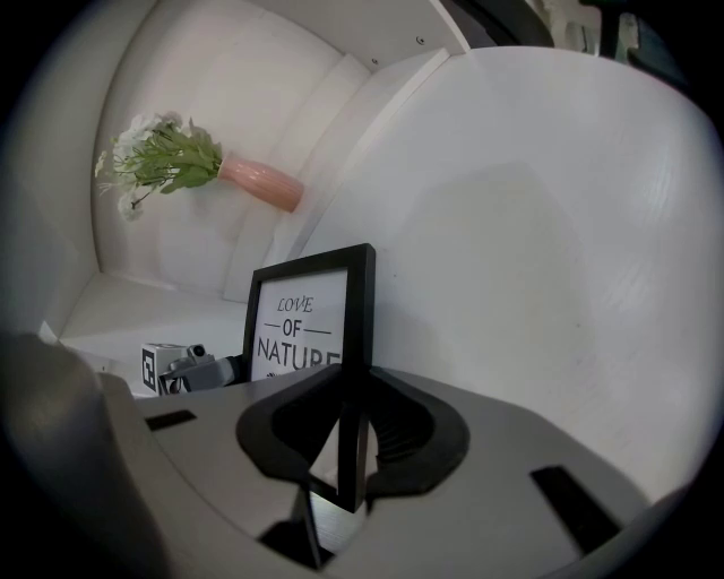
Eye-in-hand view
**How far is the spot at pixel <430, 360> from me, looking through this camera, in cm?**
7.9 centimeters

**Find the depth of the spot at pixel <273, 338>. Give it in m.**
0.138 meters

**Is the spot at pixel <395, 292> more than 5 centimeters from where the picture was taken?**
Yes

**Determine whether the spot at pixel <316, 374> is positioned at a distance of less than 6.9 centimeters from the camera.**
No

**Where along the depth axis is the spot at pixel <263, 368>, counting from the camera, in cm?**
13.6 centimeters

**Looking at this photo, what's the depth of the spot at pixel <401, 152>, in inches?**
4.9 inches

